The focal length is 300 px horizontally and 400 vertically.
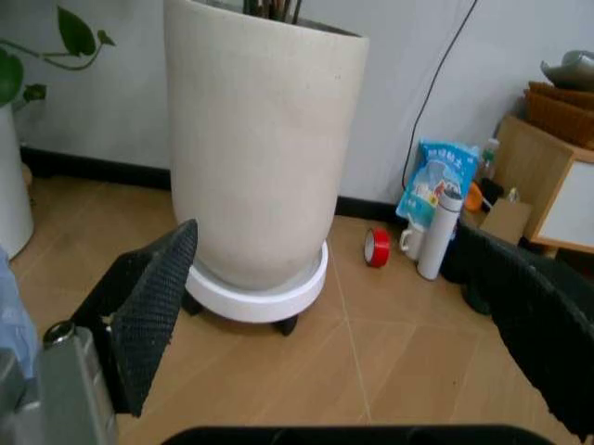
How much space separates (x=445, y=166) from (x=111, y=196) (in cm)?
112.8

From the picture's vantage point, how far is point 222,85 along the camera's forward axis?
18.45 inches

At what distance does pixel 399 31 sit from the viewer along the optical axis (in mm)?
952

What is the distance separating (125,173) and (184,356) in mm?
652

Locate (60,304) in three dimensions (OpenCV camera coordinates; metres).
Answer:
(-0.524, 0.132, 0.660)

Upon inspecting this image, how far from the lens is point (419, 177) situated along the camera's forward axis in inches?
40.69

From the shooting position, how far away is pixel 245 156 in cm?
50.2

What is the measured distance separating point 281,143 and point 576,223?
0.94 m

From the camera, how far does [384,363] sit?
0.71 m

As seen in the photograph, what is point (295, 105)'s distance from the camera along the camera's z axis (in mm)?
479

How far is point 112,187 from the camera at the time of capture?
1.03 meters

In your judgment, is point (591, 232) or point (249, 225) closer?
point (249, 225)

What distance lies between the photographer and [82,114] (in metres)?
0.98

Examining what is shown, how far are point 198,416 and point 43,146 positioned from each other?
94.2 centimetres

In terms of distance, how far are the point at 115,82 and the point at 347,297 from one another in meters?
0.89

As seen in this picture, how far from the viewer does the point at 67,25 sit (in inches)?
21.42

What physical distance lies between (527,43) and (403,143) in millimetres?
457

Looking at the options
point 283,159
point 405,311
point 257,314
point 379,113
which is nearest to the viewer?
point 283,159

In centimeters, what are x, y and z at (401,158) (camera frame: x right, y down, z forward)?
(39.5, -18.6, 111.2)

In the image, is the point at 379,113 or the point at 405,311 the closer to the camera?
the point at 405,311

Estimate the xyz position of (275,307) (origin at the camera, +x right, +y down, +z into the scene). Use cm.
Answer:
(-4.2, 13.1, 63.9)

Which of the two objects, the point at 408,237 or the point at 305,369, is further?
the point at 408,237

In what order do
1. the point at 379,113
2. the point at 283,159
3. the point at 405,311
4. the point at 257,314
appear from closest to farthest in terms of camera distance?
the point at 283,159
the point at 257,314
the point at 405,311
the point at 379,113
